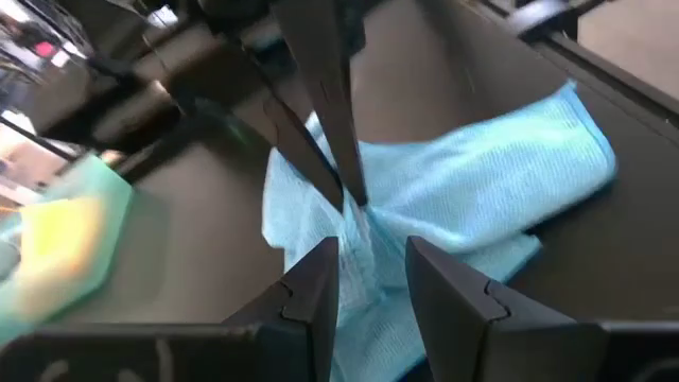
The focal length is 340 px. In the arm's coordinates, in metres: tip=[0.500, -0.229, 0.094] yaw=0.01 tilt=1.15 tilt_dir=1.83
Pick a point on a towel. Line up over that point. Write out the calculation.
Towel: pixel (470, 186)
Where the gripper would land: (454, 343)
Error right in the image ~ 0.032 m
Error up in the image ~ 0.074 m
Image right, in the arm's axes = (cos(yaw), sin(yaw)) = (cos(0.01), sin(0.01)) = (1.000, 0.010)
Image up, in the arm's axes = (-sin(yaw), cos(yaw)) = (-0.010, 1.000)
Move = error right * image right + error up * image up = 0.032 * (1.000, 0.010) + 0.074 * (-0.010, 1.000) = (0.031, 0.074) m
Target = tip + move = (0.500, -0.229) + (0.031, 0.074) = (0.531, -0.155) m
Length of the move = sqrt(0.031**2 + 0.074**2) = 0.080 m
Lined up to begin with (within 0.02 m)? 0.080 >= 0.02, so no
